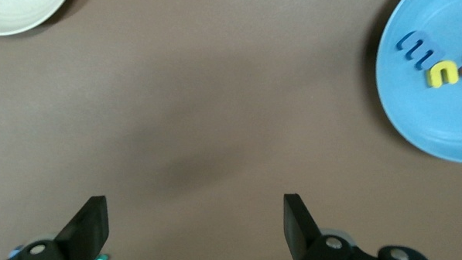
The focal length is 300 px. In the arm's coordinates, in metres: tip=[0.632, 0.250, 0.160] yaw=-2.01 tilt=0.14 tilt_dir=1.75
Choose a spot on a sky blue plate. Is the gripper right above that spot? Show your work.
Sky blue plate: pixel (423, 111)
Where the gripper would land: (221, 116)
Gap right in the picture ≈ 0.203 m
Gap up in the picture ≈ 0.009 m
Picture right, in the arm's axes = (cos(yaw), sin(yaw)) = (cos(-2.01), sin(-2.01)) = (-0.425, -0.905)
Picture up, in the arm's axes = (-sin(yaw), cos(yaw)) = (0.905, -0.425)
Move = gap right × picture right + gap up × picture up = 0.203 × (-0.425, -0.905) + 0.009 × (0.905, -0.425) = (-0.078, -0.188) m
New position = tip + move = (0.632, 0.250) + (-0.078, -0.188) = (0.554, 0.062) m
Distance to move = √((-0.078)² + (-0.188)²) = 0.204 m
Lined up (within 0.02 m)? 0.204 ≥ 0.02, so no
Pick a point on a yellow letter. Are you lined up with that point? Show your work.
Yellow letter: pixel (443, 71)
Where the gripper would land: (221, 116)
Gap right in the picture ≈ 0.215 m
Gap up in the picture ≈ 0.050 m
Picture right, in the arm's axes = (cos(yaw), sin(yaw)) = (cos(-2.01), sin(-2.01)) = (-0.425, -0.905)
Picture up, in the arm's axes = (-sin(yaw), cos(yaw)) = (0.905, -0.425)
Move = gap right × picture right + gap up × picture up = 0.215 × (-0.425, -0.905) + 0.050 × (0.905, -0.425) = (-0.046, -0.216) m
New position = tip + move = (0.632, 0.250) + (-0.046, -0.216) = (0.586, 0.034) m
Distance to move = √((-0.046)² + (-0.216)²) = 0.221 m
Lined up (within 0.02 m)? 0.221 ≥ 0.02, so no
